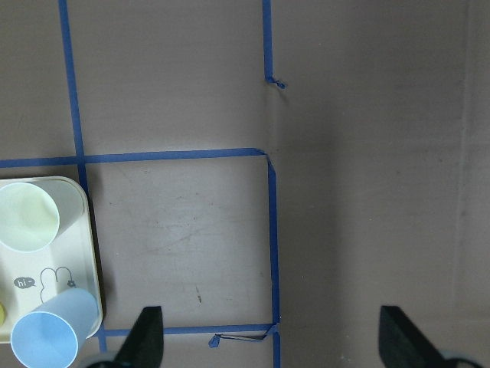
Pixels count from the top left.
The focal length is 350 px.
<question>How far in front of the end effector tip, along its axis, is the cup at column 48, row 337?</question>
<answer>26.4 centimeters.</answer>
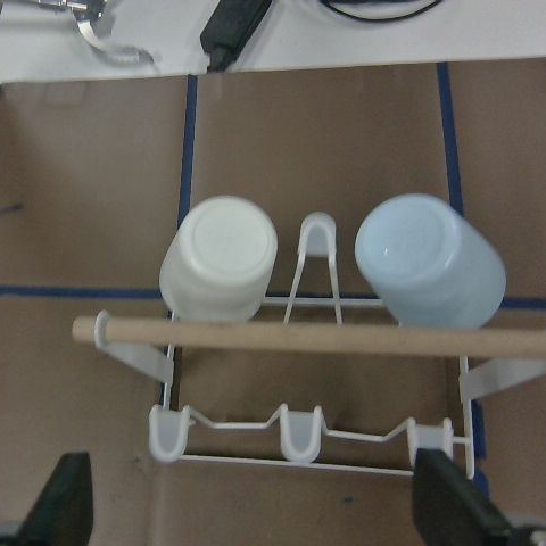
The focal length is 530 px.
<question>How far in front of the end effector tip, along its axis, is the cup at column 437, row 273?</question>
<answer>12.7 centimeters.</answer>
